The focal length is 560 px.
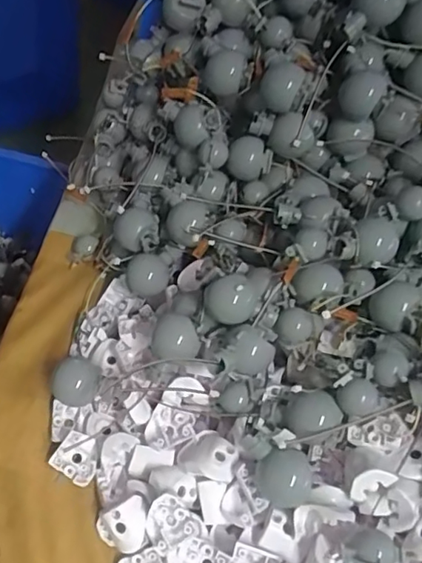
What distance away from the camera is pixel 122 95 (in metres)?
0.548

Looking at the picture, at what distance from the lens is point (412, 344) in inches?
17.03

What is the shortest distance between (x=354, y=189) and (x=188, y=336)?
0.195 m

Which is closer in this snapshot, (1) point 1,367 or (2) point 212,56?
(1) point 1,367

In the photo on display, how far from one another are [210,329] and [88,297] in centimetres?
13.0

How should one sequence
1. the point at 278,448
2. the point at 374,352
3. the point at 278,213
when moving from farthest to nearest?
the point at 278,213
the point at 374,352
the point at 278,448

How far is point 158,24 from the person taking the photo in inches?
21.67

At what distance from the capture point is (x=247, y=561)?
1.176 ft

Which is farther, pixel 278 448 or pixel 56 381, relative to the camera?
pixel 56 381

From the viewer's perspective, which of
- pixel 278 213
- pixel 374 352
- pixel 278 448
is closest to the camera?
pixel 278 448

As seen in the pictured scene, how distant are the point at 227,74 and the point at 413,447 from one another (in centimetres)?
32.6

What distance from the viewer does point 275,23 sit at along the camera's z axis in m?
0.502

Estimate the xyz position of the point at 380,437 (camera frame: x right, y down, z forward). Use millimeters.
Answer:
(109, 102, 379)

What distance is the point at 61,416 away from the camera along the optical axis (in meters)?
0.410

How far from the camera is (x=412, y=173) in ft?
1.612

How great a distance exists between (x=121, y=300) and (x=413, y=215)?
0.791 ft

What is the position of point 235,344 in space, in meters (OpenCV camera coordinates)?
(0.015, 0.043, 0.389)

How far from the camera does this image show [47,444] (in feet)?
1.310

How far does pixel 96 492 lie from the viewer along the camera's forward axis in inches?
15.21

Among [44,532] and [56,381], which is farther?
[56,381]

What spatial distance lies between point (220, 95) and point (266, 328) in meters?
0.231

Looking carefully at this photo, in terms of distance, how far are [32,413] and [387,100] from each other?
0.378 m

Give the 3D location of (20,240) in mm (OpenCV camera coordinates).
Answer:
(-307, -66, 875)
